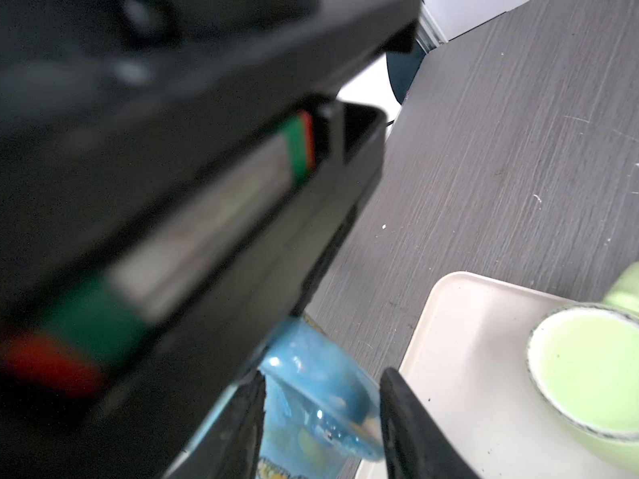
Which sideways error, left or right from the camera's view, does the gripper have when the handle at (x=637, y=292) is the reference?

Left

Which direction, left or right, would a camera pan that heads toward the mug at (x=611, y=364)?

Right

